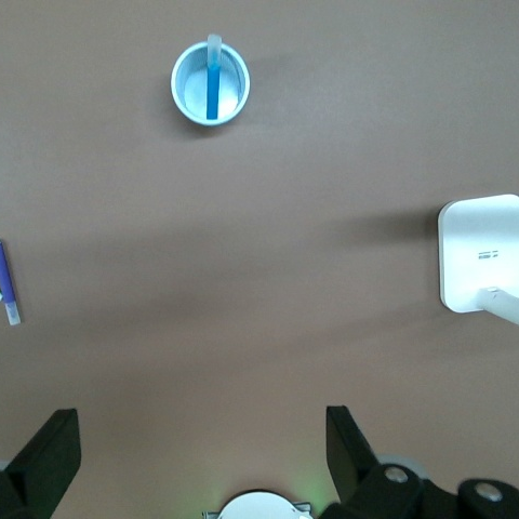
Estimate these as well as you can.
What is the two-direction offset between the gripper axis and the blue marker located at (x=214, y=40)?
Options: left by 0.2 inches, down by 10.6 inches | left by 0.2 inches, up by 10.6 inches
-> left by 0.2 inches, up by 10.6 inches
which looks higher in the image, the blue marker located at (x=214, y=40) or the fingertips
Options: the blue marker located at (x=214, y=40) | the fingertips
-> the blue marker located at (x=214, y=40)
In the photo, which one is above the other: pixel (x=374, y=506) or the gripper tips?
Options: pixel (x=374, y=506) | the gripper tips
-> the gripper tips
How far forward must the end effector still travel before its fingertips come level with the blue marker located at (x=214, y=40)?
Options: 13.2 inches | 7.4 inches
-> 13.2 inches
